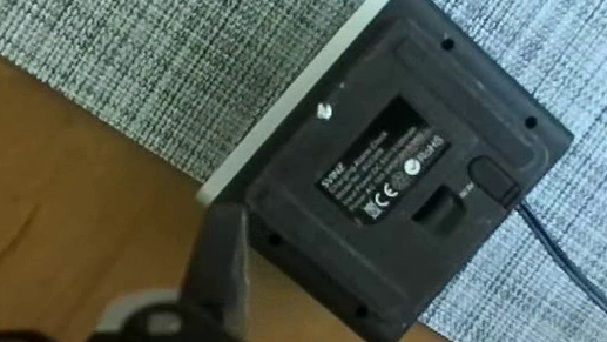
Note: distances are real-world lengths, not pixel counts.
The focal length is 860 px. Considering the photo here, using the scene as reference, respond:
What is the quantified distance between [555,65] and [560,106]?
1.7 centimetres

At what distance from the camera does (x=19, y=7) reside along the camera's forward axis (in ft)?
1.01

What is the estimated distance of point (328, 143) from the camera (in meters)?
0.27

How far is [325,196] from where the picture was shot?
0.28 metres

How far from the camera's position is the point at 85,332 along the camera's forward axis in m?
0.35

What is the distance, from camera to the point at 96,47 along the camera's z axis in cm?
31.5

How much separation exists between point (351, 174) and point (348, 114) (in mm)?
19

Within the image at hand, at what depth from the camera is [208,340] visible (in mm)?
113

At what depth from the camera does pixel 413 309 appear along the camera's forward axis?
288mm

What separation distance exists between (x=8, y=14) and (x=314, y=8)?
11.0 cm

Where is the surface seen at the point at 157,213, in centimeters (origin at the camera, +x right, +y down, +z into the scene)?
(-5.7, 1.6, 33.9)

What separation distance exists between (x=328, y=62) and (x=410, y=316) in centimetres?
8.9

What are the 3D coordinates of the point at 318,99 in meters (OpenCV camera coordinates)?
(0.005, -0.023, 0.272)

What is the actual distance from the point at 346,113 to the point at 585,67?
0.394ft

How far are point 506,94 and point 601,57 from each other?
8.2cm

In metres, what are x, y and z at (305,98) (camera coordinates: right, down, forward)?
(0.001, -0.023, 0.275)

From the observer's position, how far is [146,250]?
34.3cm

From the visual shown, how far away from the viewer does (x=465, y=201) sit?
0.28 meters
